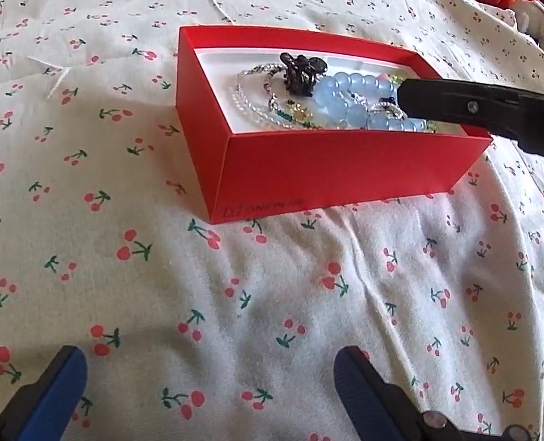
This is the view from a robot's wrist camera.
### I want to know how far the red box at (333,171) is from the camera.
roughly 15.6 centimetres

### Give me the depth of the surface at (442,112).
roughly 12.9 centimetres

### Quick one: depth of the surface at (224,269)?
roughly 14.6 centimetres

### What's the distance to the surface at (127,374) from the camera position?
roughly 11.0 centimetres

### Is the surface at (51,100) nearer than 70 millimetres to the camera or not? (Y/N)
N

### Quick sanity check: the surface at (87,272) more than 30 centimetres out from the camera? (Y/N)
N

